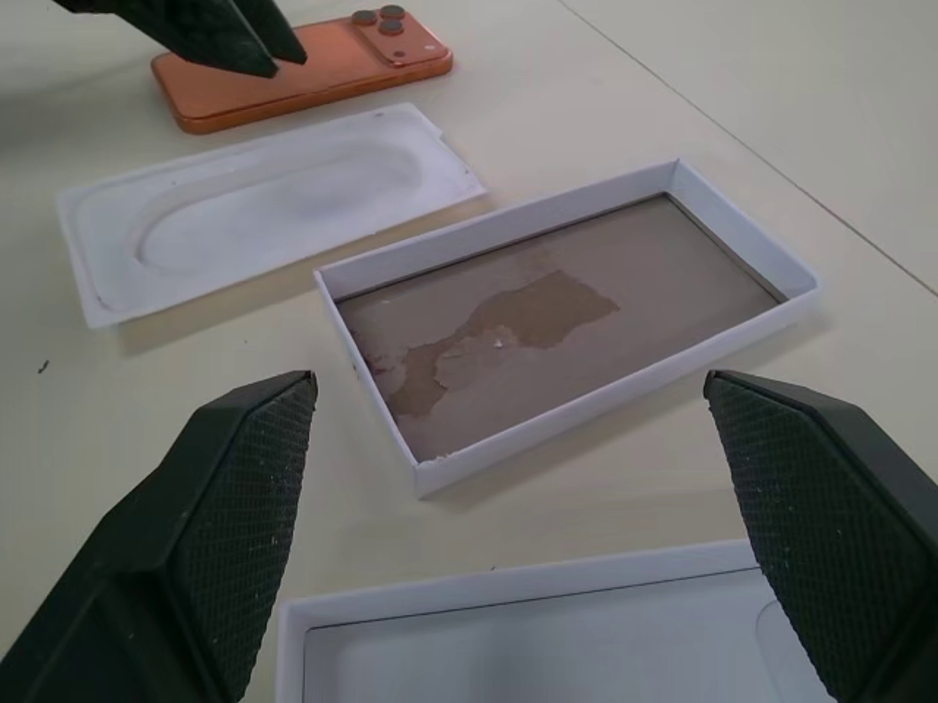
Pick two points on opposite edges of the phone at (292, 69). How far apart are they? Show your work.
Physical size ≈ 16.2 cm
Endpoints: (167, 97), (436, 38)
Size in the image = √((436 - 167)² + (97 - 38)²) = 275 px
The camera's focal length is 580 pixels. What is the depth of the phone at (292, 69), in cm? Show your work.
Depth = focal length × physical size / size in the image = 580 × 16.2 / 275 = 34.2 cm
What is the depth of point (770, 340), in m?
0.232
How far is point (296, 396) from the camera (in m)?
0.092
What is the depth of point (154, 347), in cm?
22.0
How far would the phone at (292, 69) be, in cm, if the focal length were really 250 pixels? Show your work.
Depth = focal length × physical size / size in the image = 250 × 16.2 / 275 = 14.7 cm
